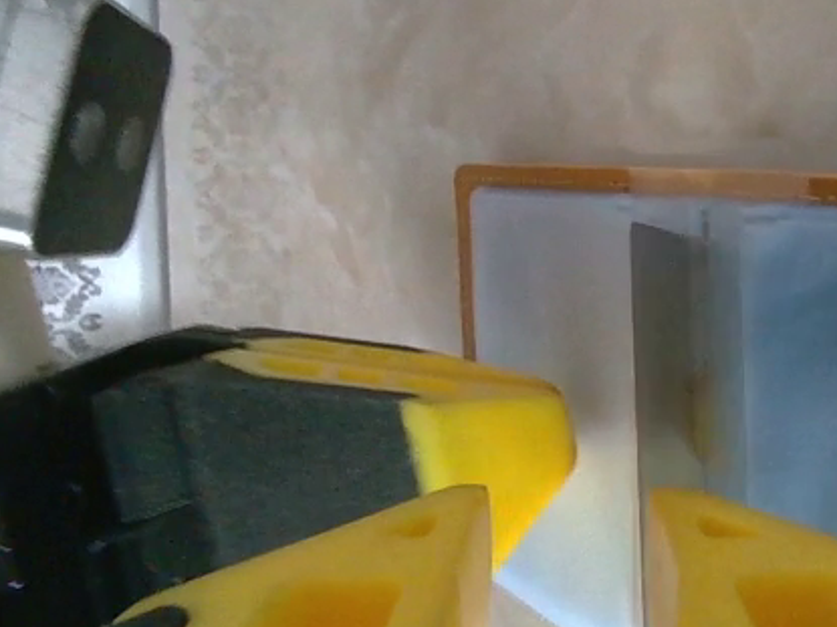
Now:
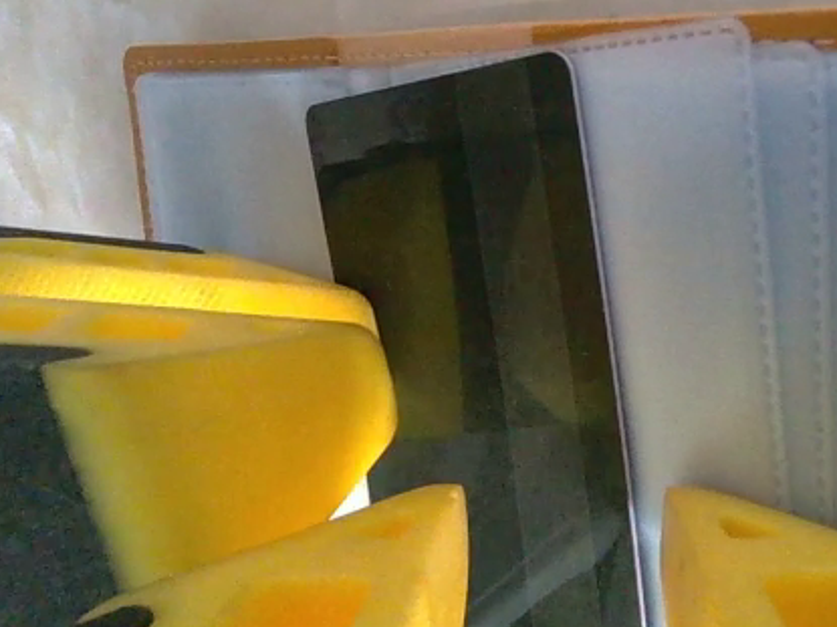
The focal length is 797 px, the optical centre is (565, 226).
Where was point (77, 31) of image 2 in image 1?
[397, 147]
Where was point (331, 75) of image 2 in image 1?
[624, 201]
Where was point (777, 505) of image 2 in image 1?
moved
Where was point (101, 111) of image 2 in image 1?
[414, 212]
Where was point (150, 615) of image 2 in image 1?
on the gripper
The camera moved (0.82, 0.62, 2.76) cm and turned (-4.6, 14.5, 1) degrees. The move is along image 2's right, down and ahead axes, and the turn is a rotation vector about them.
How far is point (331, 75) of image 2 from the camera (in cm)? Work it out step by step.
Same point in image 1: (624, 201)
Lens distortion: small
With the camera's turn undone = (624, 201) rotated by (4.6, -14.5, -1) degrees = (419, 136)
Shift in x = 419 - 331 = 88 px
Pixels from centre = 419 - 565 = -146 px
Depth = (focal length × move right - pixels from centre × move ahead) / shift = (797 × 0.82 - (-146) × 2.76) / 88 = (653.54 - (-402.96)) / 88 = 1056.5 / 88 = 12.0 cm
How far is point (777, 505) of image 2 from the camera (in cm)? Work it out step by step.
Same point in image 1: it moved, so can't triangulate
Depth ≈ 8.5 cm
